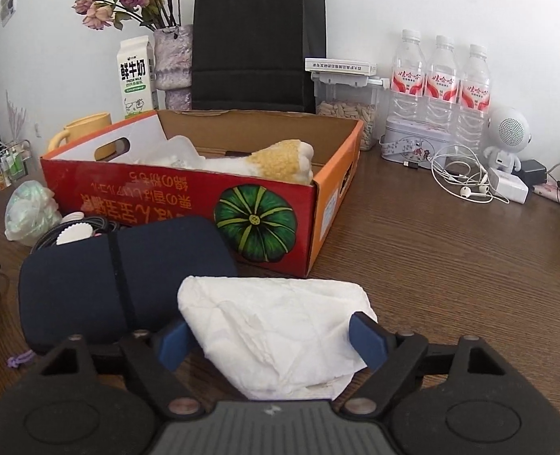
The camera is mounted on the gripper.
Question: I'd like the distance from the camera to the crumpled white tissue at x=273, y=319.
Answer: It's about 12.4 centimetres away.

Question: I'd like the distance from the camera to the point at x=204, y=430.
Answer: It's about 4.5 centimetres away.

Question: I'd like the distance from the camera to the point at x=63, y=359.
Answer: It's about 6.6 centimetres away.

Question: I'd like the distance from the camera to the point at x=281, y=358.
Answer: It's about 11.4 centimetres away.

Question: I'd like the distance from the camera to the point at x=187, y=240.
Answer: It's about 17.7 centimetres away.

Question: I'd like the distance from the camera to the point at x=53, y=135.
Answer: It's about 114.5 centimetres away.

